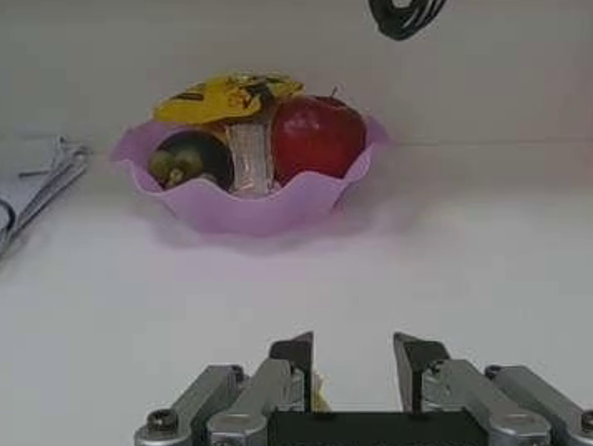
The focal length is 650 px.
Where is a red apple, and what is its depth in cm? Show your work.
Position in the image: (316, 135)
Edges: (270, 142), (366, 131)
Size in pixels = √((366 - 270)² + (142 - 131)²) = 97 px
Real size ≈ 7.6 cm
Depth = focal length × real size / size in pixels = 650 × 7.6 / 97 = 50.9 cm
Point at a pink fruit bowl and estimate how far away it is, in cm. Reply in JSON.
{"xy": [311, 193], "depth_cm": 46.6}
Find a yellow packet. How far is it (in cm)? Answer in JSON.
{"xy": [235, 94], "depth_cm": 51.8}
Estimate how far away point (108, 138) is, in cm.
64.7
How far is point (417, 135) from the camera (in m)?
0.65
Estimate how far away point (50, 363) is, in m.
0.37
